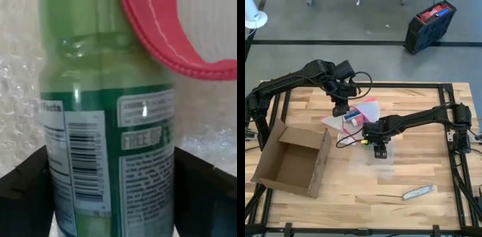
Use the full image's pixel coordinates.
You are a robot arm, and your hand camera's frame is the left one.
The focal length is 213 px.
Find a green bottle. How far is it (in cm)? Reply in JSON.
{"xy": [106, 132], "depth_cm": 6.2}
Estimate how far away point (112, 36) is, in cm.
6.3
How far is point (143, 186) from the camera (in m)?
0.066
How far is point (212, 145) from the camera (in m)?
0.115
